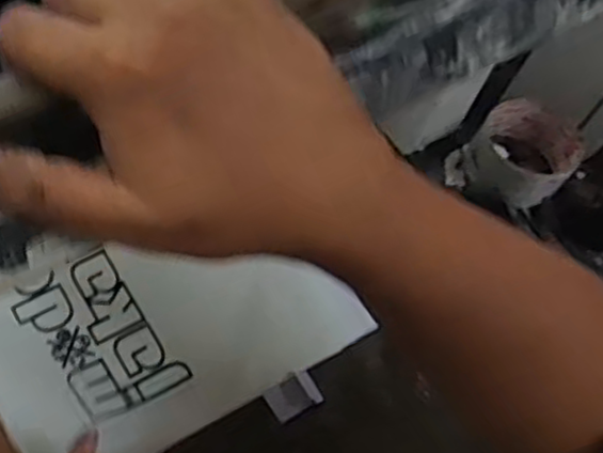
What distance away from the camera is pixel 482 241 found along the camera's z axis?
31.5 cm

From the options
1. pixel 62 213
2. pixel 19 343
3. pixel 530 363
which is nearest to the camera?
pixel 62 213

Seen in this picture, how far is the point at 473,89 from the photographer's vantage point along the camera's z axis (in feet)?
2.175

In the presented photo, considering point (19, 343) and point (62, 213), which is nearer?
point (62, 213)

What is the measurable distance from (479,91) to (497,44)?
31.5 centimetres

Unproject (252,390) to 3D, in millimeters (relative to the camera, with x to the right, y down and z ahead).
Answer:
(-40, 129, 586)

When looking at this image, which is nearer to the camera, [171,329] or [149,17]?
[149,17]

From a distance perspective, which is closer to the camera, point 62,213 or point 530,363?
point 62,213

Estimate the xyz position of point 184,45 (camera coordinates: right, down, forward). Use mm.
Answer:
(-38, -58, 241)

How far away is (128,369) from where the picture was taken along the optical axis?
0.563m

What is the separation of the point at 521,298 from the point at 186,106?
0.176 metres

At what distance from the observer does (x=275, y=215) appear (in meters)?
0.260

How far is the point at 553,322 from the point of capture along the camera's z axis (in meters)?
0.354

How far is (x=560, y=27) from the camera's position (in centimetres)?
37.7

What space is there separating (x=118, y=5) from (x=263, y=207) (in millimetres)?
82

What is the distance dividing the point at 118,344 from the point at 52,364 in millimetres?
54

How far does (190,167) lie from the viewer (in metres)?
0.246

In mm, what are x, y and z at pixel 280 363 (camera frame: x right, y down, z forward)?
(-19, 108, 591)

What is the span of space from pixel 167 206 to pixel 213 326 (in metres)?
0.357

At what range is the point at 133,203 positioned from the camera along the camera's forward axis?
0.796 ft

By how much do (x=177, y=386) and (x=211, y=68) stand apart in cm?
36.9

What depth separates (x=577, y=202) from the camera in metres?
0.704

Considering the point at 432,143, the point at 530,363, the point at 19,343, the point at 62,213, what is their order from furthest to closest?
the point at 432,143
the point at 19,343
the point at 530,363
the point at 62,213
